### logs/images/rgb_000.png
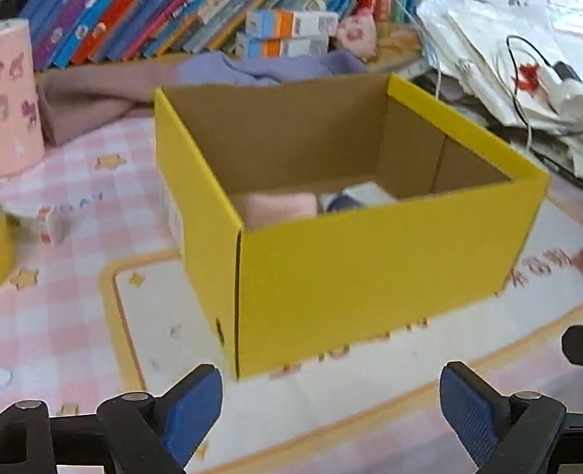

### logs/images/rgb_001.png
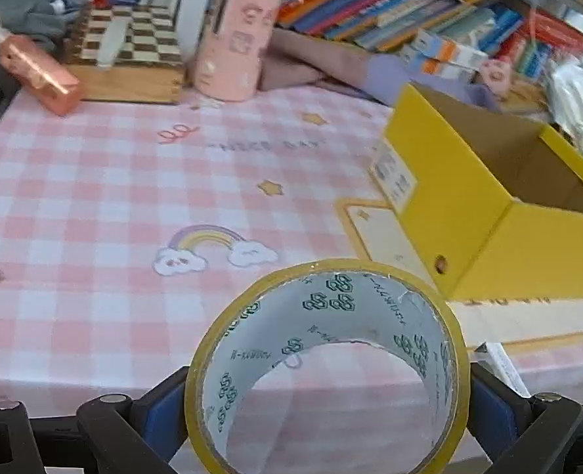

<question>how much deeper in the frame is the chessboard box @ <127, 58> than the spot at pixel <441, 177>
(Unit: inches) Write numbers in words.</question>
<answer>three inches</answer>
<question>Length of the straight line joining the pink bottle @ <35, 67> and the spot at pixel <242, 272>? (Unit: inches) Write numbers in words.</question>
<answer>thirteen inches</answer>
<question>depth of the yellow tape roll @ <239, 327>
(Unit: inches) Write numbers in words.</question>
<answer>six inches</answer>
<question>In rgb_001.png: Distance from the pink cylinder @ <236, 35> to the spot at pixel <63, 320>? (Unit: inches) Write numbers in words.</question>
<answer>sixteen inches</answer>
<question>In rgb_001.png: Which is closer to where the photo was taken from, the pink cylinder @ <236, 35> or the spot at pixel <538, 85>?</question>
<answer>the pink cylinder @ <236, 35></answer>
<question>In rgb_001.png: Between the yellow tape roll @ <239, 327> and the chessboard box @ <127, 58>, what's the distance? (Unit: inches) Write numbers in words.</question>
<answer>nineteen inches</answer>
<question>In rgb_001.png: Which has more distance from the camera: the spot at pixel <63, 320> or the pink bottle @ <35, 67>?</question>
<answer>the pink bottle @ <35, 67></answer>
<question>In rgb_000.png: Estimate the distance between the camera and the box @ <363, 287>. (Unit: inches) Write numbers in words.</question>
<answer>twelve inches</answer>
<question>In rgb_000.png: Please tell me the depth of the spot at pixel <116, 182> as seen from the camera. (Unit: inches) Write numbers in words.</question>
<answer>nineteen inches</answer>
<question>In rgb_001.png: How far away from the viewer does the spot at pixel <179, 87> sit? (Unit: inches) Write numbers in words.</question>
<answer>twenty-two inches</answer>
